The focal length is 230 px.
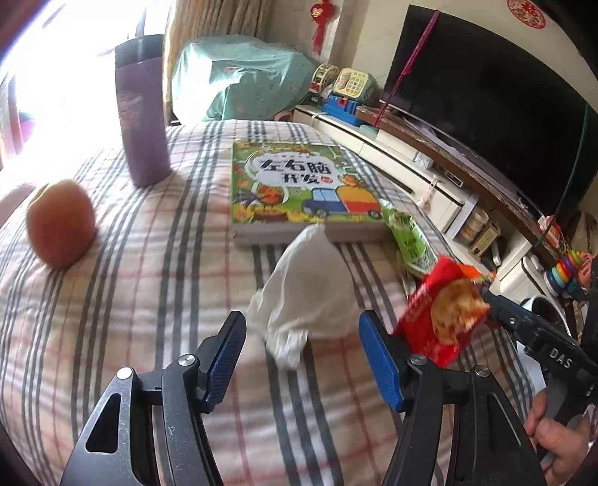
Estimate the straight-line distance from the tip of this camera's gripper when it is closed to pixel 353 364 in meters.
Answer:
0.049

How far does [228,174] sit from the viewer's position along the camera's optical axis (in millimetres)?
248

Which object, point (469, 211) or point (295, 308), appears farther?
point (469, 211)

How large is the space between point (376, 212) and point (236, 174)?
0.138m

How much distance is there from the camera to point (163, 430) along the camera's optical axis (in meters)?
0.087

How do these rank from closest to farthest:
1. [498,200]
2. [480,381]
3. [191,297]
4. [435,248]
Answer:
[480,381] < [191,297] < [435,248] < [498,200]

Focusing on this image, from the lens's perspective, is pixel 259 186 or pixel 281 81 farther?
pixel 281 81

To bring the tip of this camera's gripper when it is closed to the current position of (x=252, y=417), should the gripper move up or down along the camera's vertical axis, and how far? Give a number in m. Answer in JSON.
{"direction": "down", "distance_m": 0.054}

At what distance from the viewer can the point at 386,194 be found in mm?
291

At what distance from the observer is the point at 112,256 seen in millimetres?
152

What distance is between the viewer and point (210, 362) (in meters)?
0.074

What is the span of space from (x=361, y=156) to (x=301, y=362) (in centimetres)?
115.7

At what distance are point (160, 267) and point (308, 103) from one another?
1515mm

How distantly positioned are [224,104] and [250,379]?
4.325 feet

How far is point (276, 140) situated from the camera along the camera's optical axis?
323 mm

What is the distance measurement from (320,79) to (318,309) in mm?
1487

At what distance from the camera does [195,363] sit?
0.071m

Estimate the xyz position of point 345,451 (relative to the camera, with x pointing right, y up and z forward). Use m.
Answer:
(0.025, -0.113, 0.100)

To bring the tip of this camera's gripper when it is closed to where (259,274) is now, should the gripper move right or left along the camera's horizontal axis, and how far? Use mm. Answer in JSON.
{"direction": "left", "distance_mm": 32}

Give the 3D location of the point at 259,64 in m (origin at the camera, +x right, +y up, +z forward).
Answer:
(-0.265, 1.196, 1.039)

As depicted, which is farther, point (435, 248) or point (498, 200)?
point (498, 200)

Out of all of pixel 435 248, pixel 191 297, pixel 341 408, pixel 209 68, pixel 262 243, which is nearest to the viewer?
pixel 341 408

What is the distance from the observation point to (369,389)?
13.0 cm

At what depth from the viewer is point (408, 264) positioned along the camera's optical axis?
186 millimetres

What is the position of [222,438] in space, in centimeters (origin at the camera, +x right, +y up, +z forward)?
(-4.5, -9.9, 9.5)

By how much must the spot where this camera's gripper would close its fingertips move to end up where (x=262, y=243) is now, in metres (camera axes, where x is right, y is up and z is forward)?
(-0.033, 0.047, 0.056)

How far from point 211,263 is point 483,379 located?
181 millimetres
